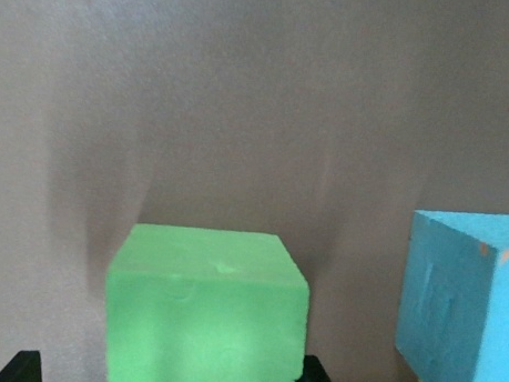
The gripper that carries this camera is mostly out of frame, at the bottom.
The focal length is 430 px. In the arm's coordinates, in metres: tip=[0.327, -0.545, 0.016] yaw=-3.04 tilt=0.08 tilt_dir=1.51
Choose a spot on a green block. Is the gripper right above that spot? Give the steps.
Green block: at (209, 304)
Where the gripper would land: (169, 377)
Gap right in the picture ≈ 0.015 m
Gap up in the picture ≈ 0.043 m
Picture right, in the arm's axes = (cos(yaw), sin(yaw)) = (cos(-3.04), sin(-3.04)) = (-0.995, -0.101)
Picture up, in the arm's axes = (-sin(yaw), cos(yaw)) = (0.101, -0.995)
Move = gap right · picture right + gap up · picture up = 0.015 · (-0.995, -0.101) + 0.043 · (0.101, -0.995) = (-0.011, -0.044) m
Target = tip + move = (0.327, -0.545) + (-0.011, -0.044) = (0.316, -0.589) m
Distance to move = √((-0.011)² + (-0.044)²) = 0.045 m
Lined up (within 0.02 m)? 0.045 ≥ 0.02, so no
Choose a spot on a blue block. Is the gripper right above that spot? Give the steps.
Blue block: at (472, 323)
Where the gripper would land: (169, 377)
Gap right in the picture ≈ 0.097 m
Gap up in the picture ≈ 0.031 m
Picture right, in the arm's axes = (cos(yaw), sin(yaw)) = (cos(-3.04), sin(-3.04)) = (-0.995, -0.101)
Picture up, in the arm's axes = (-sin(yaw), cos(yaw)) = (0.101, -0.995)
Move = gap right · picture right + gap up · picture up = 0.097 · (-0.995, -0.101) + 0.031 · (0.101, -0.995) = (-0.093, -0.041) m
Target = tip + move = (0.327, -0.545) + (-0.093, -0.041) = (0.234, -0.586) m
Distance to move = √((-0.093)² + (-0.041)²) = 0.102 m
Lined up (within 0.02 m)? 0.102 ≥ 0.02, so no
